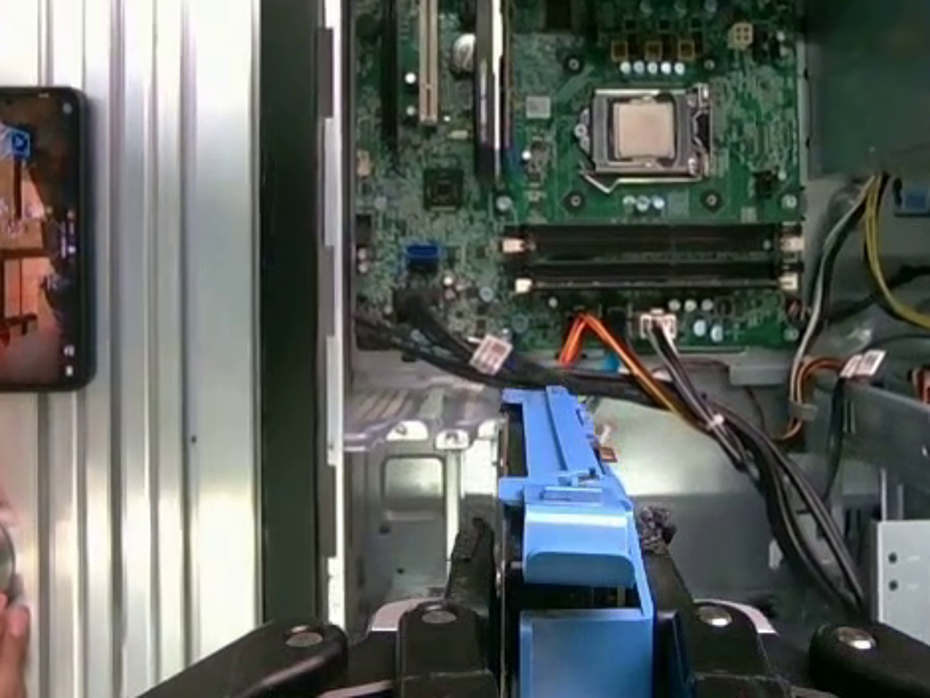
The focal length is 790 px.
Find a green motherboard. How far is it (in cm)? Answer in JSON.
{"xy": [630, 107], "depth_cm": 42.3}
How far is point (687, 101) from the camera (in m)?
0.424
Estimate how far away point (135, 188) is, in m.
0.435
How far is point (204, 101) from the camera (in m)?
0.437
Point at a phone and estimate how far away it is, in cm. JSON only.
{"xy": [14, 216], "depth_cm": 41.9}
